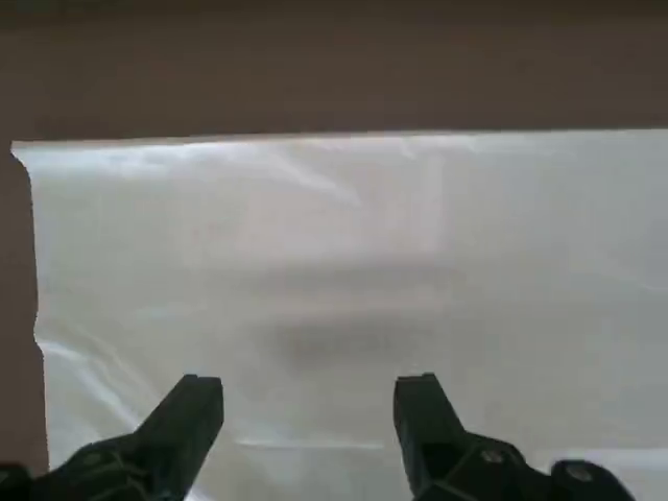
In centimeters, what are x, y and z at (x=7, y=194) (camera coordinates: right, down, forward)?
(-37.4, -6.8, 45.4)

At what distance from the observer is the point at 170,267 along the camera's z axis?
455 millimetres

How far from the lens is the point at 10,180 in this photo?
0.45m

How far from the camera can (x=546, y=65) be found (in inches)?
16.98

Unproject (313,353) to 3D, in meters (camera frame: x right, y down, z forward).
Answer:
(-0.027, 0.112, 0.459)

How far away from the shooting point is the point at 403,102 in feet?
1.44

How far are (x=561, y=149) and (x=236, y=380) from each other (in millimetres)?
444

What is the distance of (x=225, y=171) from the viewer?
17.60 inches

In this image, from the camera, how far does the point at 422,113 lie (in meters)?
0.44

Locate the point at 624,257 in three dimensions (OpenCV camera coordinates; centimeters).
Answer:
(32.3, 0.3, 45.0)

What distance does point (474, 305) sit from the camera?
1.491 ft

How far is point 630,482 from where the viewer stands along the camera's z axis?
46.6 cm

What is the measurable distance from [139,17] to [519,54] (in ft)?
1.37

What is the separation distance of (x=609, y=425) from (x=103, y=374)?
23.16 inches

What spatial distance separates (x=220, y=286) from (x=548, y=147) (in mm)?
393

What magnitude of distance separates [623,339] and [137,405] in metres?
0.57

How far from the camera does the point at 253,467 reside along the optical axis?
470mm

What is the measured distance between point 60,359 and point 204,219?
0.777 feet
